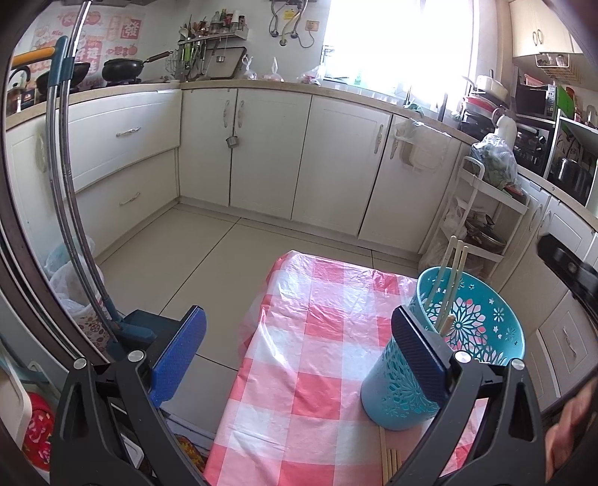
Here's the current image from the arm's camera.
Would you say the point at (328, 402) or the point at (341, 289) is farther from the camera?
the point at (341, 289)
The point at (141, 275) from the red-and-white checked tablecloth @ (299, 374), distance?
897 mm
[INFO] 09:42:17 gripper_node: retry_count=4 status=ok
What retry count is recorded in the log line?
The recorded retry count is 4.
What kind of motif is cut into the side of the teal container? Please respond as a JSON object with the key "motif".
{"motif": "floral"}
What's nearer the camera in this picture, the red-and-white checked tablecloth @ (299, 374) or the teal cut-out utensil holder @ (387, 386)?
the teal cut-out utensil holder
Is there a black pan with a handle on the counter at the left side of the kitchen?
Yes, there is.
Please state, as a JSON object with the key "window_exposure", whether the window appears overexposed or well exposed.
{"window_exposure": "overexposed"}
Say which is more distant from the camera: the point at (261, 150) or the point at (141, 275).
the point at (261, 150)
